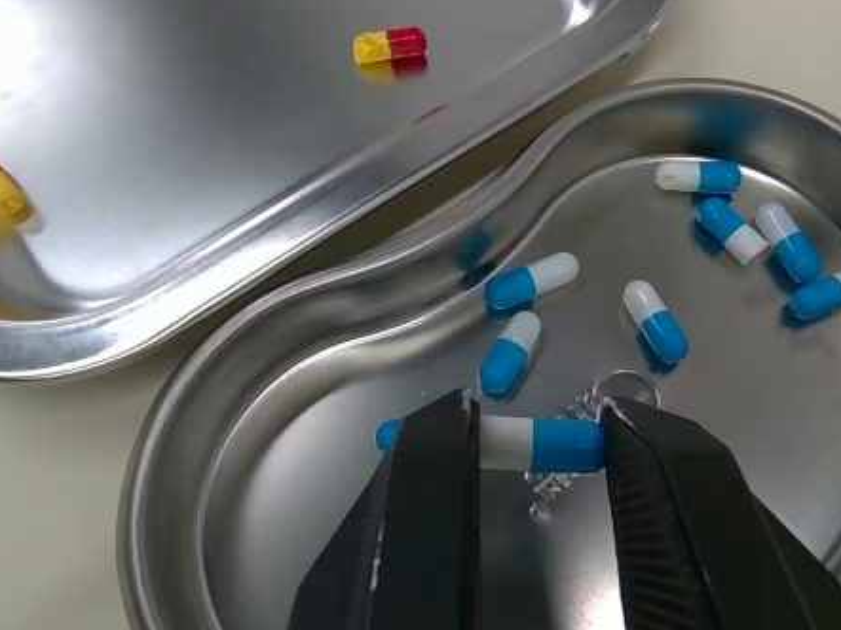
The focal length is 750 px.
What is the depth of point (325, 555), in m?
0.071
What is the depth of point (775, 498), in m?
0.157
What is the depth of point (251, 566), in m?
0.150
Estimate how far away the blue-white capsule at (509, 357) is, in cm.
17.3
